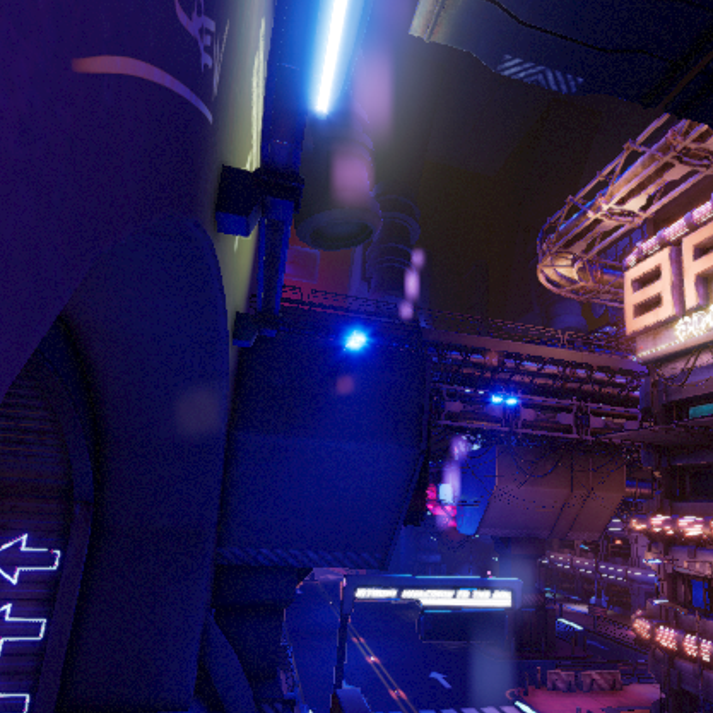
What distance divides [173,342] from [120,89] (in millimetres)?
8073

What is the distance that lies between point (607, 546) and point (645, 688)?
2761 centimetres

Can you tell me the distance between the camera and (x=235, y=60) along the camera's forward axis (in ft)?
19.7

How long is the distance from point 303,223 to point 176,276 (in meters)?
9.08

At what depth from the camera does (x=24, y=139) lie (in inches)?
68.3

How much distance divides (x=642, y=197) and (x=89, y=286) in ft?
79.2

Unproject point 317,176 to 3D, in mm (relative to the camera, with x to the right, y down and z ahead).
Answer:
(-1007, -5078, 15948)

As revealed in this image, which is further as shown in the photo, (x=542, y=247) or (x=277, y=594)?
(x=542, y=247)

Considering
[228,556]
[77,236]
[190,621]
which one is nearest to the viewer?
[77,236]

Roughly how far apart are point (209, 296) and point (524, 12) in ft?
19.1

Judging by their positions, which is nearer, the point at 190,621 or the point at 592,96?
the point at 190,621

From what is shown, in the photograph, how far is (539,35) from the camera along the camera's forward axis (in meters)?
7.45

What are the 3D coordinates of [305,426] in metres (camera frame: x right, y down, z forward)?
(-1.22, 1.81, 14.26)

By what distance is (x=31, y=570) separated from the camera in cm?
1280

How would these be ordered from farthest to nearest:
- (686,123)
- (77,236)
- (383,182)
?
(383,182)
(686,123)
(77,236)

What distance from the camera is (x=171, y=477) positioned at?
13.2 m

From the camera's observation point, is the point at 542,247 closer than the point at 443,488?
Yes

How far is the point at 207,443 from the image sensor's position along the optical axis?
1283 cm

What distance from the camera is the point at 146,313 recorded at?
30.2 feet

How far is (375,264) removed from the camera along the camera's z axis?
69075mm

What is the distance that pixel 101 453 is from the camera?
12.8 meters

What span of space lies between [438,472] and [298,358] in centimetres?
3620

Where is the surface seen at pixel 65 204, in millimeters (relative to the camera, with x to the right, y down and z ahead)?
(-999, -531, 2092)
